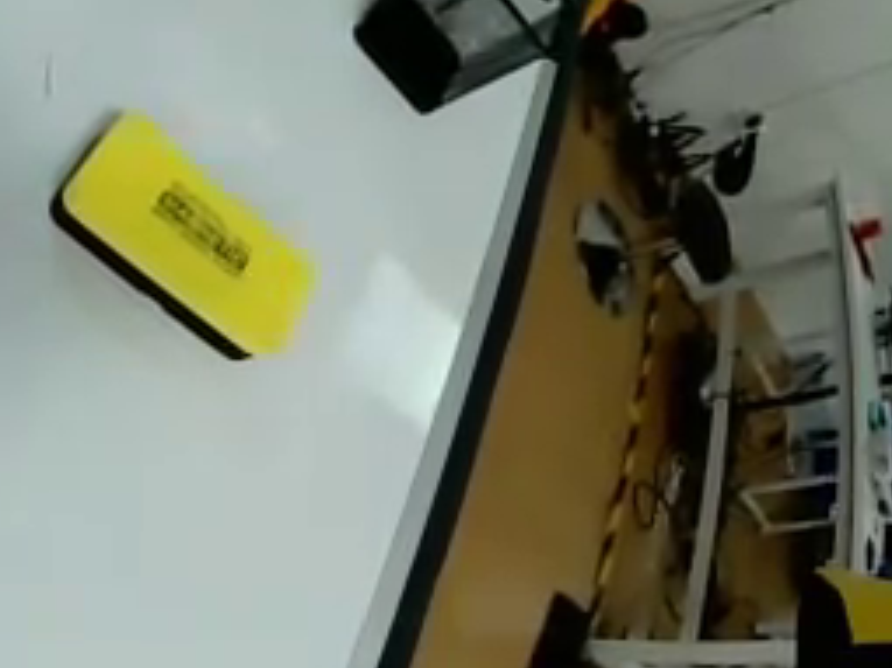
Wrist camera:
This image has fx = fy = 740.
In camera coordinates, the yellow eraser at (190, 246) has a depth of 11.4 inches.
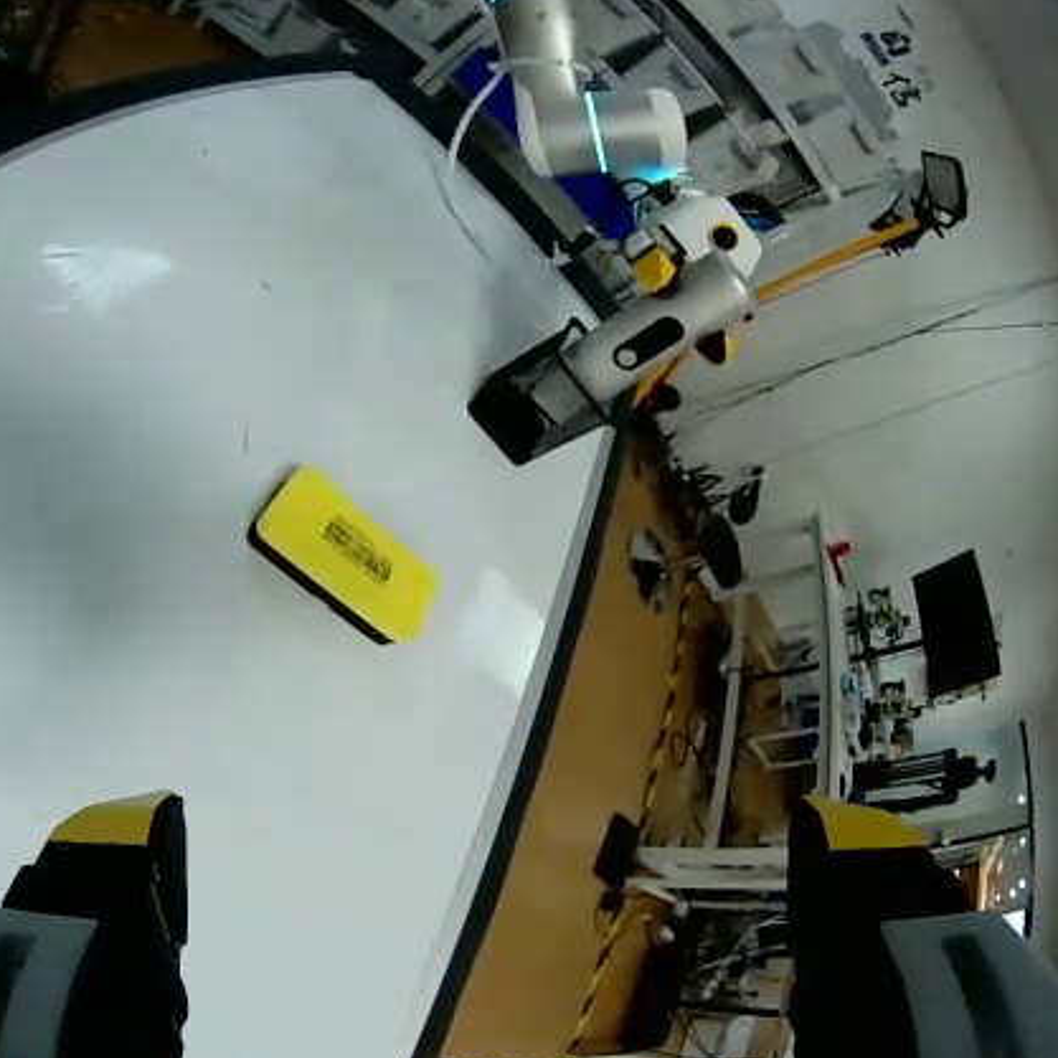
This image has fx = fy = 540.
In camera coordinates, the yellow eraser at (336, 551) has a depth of 11.2 inches.
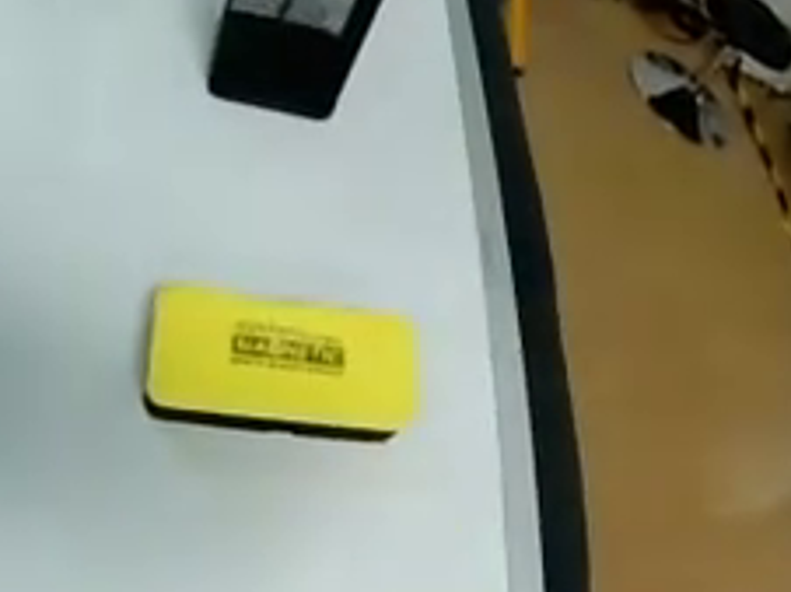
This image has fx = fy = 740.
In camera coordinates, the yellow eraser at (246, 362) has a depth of 11.2 inches.
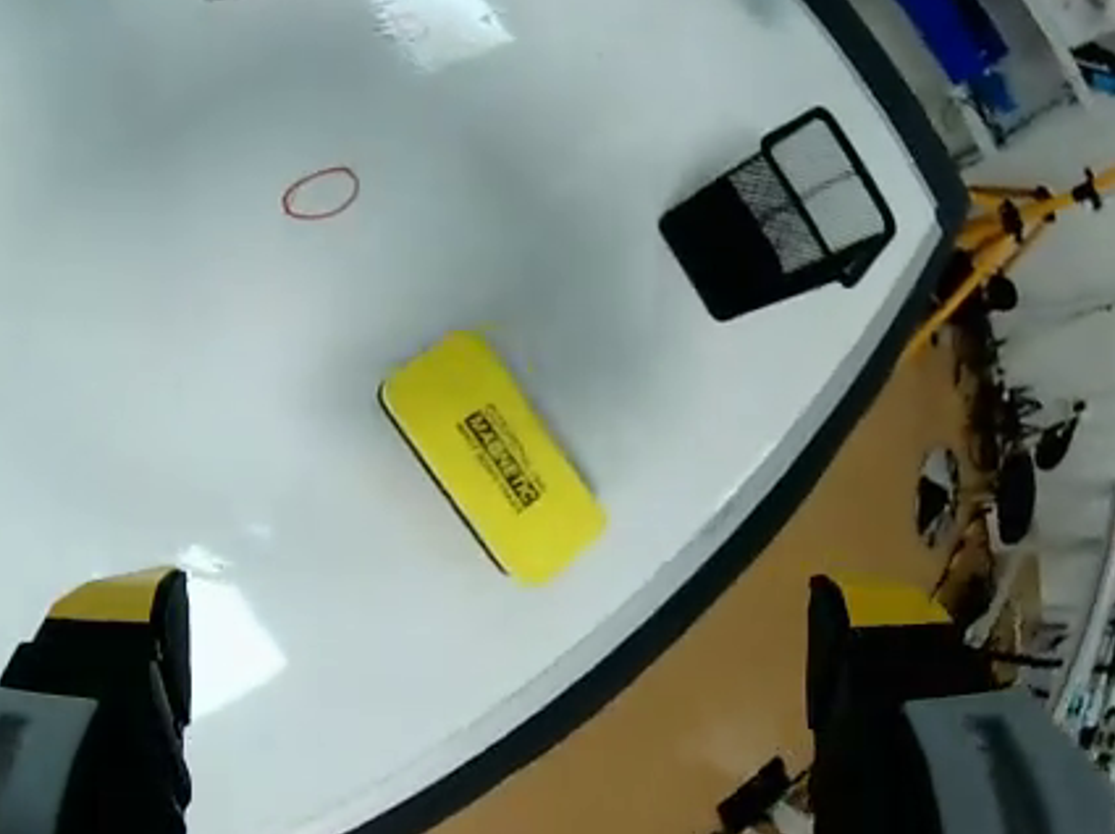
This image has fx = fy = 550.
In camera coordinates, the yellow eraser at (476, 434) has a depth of 8.9 inches.
